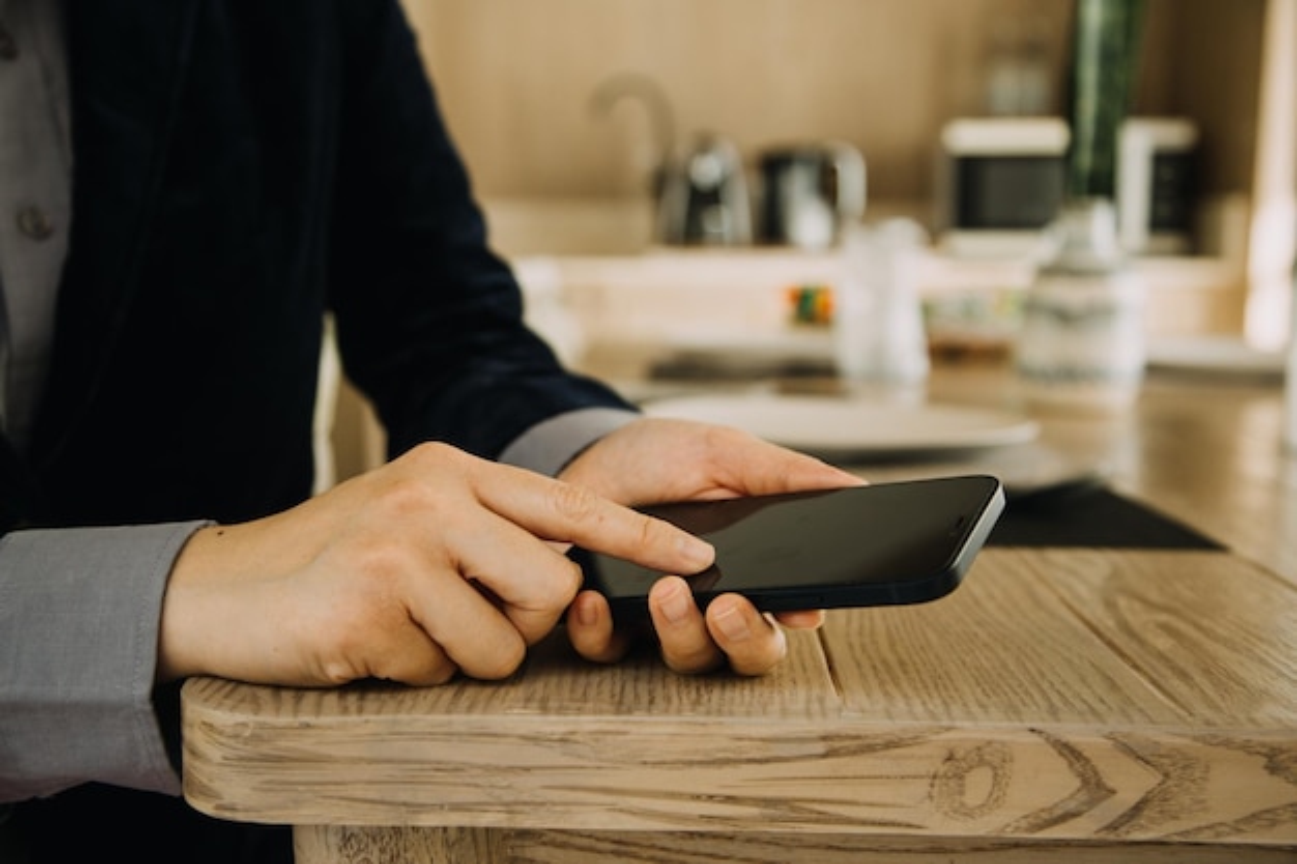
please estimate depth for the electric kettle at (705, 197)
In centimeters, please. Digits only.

363.3

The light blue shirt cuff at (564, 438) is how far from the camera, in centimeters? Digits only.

98.6

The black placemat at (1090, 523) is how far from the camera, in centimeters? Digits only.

100.0

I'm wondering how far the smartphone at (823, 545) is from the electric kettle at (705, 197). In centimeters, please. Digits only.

289.1

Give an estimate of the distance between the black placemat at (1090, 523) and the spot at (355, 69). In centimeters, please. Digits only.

51.5

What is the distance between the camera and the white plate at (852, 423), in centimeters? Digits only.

118.5

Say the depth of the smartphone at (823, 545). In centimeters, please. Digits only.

77.9

